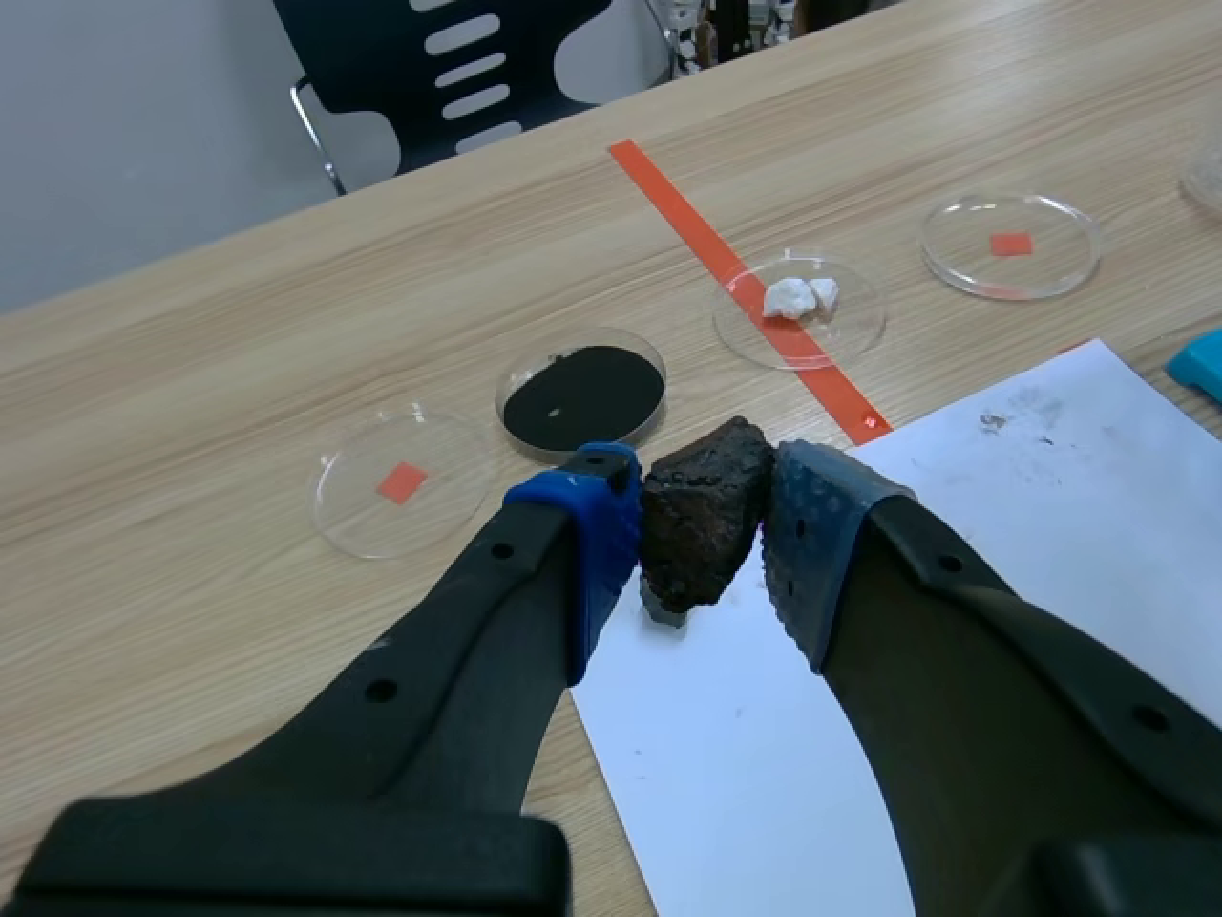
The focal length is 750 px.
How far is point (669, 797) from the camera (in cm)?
25.9
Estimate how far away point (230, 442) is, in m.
0.399
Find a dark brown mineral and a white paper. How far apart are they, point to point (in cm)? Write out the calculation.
Dark brown mineral: pixel (707, 491), depth ~ 13.2 cm
White paper: pixel (1079, 482), depth ~ 31.2 cm
Difference in the image plane ~ 17.8 cm
Depth difference = 31.2 - 13.2 = 18.0 cm
Straight-line distance = sqrt(difference in the image plane**2 + depth difference**2) = sqrt(17.8**2 + 18.0**2) = 25.3 cm
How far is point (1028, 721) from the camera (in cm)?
7.9
